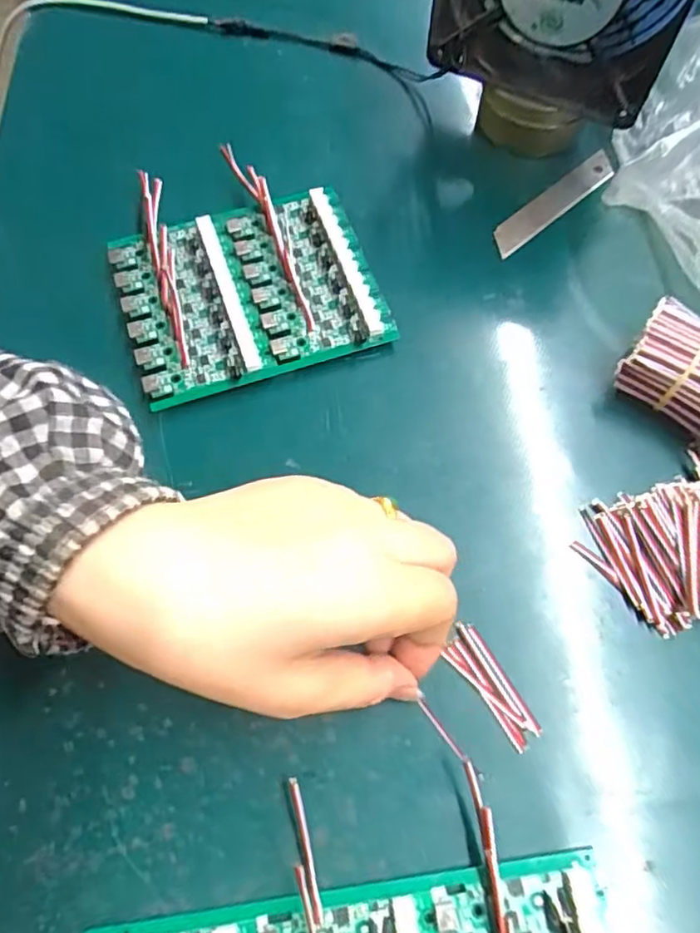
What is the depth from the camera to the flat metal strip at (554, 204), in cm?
34.9
